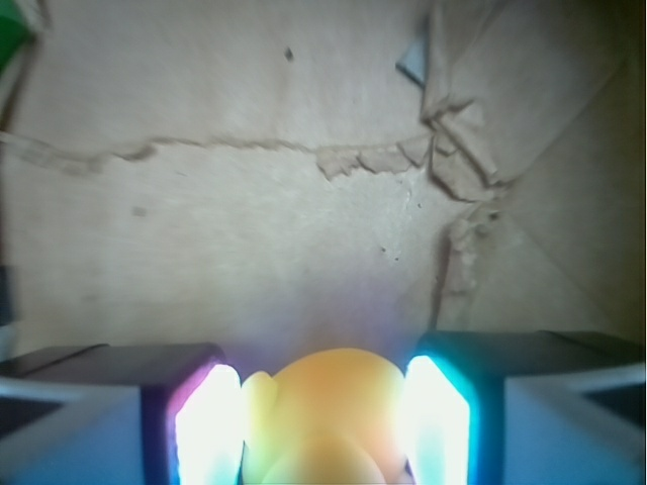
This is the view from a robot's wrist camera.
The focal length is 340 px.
The surface at [437, 225] is at a depth of 74 millimetres.
The image puts the surface at [319, 115] at a depth of 76 millimetres.
Along the camera's viewing axis, the surface at [557, 138] is 71 millimetres out.
Along the camera's viewing axis, the surface at [61, 121] is 77 millimetres out.
From the viewpoint of this photo, the surface at [463, 114] is 72 millimetres away.
Relative to the camera, the surface at [523, 45] sits at a depth of 71 millimetres.
distance from the surface at [557, 138] to the surface at [319, 115] is roughly 54 millimetres
